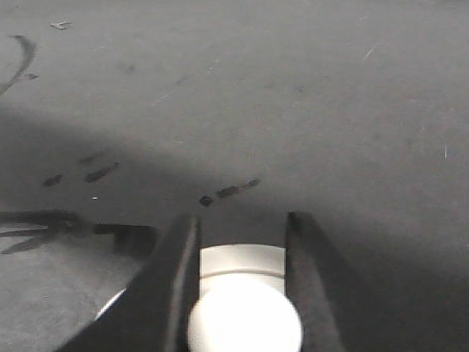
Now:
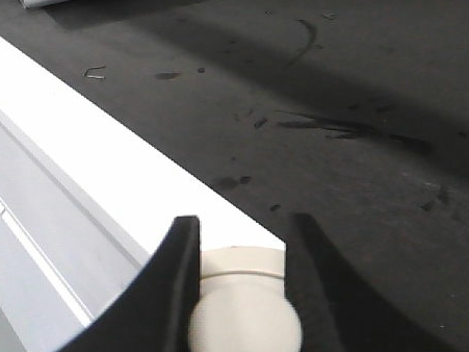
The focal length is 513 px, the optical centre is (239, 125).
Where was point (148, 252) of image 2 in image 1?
out of view
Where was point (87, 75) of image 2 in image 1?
out of view
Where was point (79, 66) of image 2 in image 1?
out of view
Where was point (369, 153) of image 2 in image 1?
[52, 276]
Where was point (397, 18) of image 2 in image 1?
[150, 18]
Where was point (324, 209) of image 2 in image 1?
out of view
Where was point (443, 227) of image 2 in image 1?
out of view
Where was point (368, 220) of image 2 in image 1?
out of view
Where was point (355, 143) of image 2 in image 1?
[34, 257]
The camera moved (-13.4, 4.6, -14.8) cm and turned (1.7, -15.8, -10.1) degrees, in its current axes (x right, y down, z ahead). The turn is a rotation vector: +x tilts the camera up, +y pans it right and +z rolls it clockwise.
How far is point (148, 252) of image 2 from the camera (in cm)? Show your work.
In image 1: out of view, so can't triangulate
Depth ≈ 28.1 cm
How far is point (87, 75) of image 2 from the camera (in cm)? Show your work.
In image 1: out of view, so can't triangulate
Depth ≈ 54.6 cm
